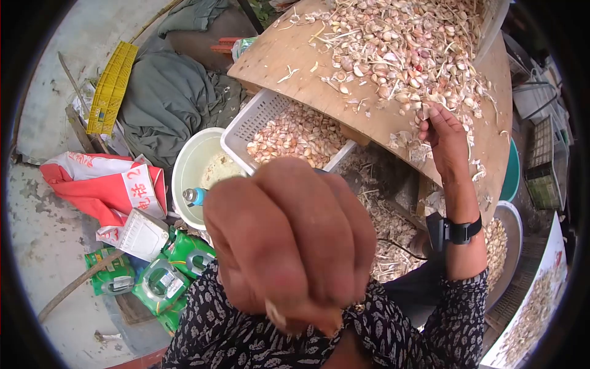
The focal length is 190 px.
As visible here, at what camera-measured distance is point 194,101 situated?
0.89m

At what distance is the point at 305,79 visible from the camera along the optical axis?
43.4cm

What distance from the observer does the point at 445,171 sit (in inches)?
9.00

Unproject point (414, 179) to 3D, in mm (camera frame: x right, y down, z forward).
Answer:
(395, -28, 535)

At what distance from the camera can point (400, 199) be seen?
55.7 centimetres

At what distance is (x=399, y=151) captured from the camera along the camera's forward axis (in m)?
0.36

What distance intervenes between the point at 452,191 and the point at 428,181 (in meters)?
0.29

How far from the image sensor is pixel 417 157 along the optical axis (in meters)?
0.34

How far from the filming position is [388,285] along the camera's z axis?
1.228 ft

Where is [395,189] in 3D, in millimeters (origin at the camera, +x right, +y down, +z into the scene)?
(424, 4, 717)

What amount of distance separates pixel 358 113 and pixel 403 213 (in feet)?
1.70

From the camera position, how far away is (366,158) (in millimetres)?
784

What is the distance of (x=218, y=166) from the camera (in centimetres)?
102.0

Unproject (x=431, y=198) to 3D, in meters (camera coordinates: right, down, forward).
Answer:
(0.408, 0.030, 0.456)
